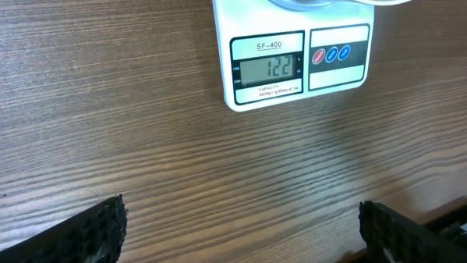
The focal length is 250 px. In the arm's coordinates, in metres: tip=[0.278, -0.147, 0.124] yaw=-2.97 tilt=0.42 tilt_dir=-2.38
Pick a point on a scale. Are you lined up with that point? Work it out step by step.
Scale: at (294, 39)
Where the gripper would land: (192, 127)
Offset right in the image ≈ 0.084 m
Offset up in the image ≈ 0.075 m
Image right, in the arm's axes = (cos(yaw), sin(yaw)) = (cos(-2.97), sin(-2.97)) = (-0.985, -0.171)
Image up, in the arm's axes = (-sin(yaw), cos(yaw)) = (0.171, -0.985)
Move = offset right × image right + offset up × image up = 0.084 × (-0.985, -0.171) + 0.075 × (0.171, -0.985) = (-0.070, -0.088) m
New position = tip + move = (0.278, -0.147) + (-0.070, -0.088) = (0.208, -0.235) m
Distance to move = √((-0.070)² + (-0.088)²) = 0.112 m
Lined up (within 0.02 m)? 0.112 ≥ 0.02, so no
